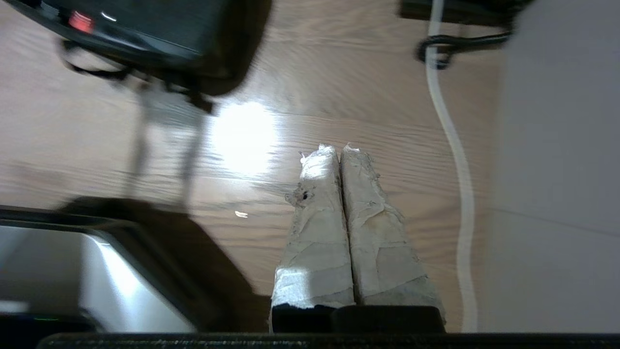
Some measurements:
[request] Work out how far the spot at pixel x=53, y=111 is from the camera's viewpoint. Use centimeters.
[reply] About 57.1cm.
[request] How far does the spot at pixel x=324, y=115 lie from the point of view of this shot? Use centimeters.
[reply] About 60.5cm.
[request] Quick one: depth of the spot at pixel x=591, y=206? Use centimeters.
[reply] About 39.9cm.
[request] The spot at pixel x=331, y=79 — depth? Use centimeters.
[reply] About 60.4cm.
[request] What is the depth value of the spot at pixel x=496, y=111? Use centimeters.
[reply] About 61.3cm.
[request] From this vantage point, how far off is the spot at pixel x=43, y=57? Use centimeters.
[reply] About 57.0cm.
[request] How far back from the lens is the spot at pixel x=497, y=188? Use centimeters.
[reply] About 59.2cm.
